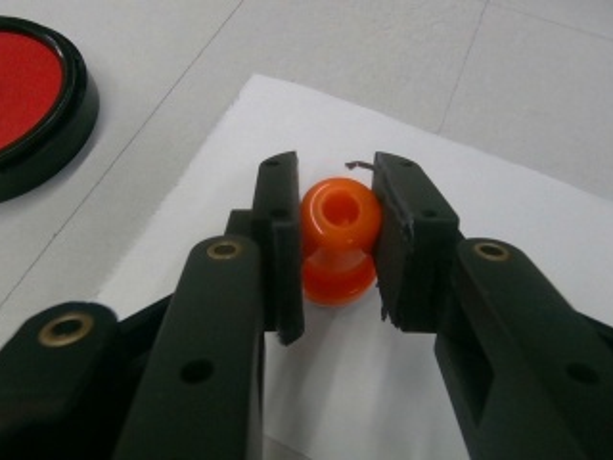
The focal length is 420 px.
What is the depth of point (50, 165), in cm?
12.4
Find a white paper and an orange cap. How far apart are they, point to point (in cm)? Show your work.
White paper: pixel (355, 395), depth: about 10.1 cm
Orange cap: pixel (341, 217), depth: about 10.3 cm
Difference across the image: about 4.4 cm
Depth difference = 10.3 - 10.1 = 0.2 cm
Distance = sqrt(difference across the image^2 + depth difference^2) = sqrt(4.4^2 + 0.2^2) = 4.4 cm
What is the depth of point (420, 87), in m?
0.150
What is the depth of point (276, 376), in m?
0.103
